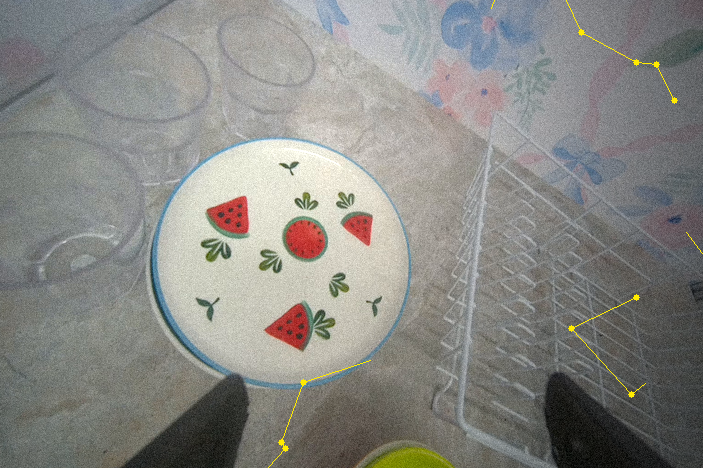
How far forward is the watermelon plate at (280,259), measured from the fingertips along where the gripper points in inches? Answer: 6.2
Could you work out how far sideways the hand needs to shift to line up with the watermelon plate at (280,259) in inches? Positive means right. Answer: -3.8
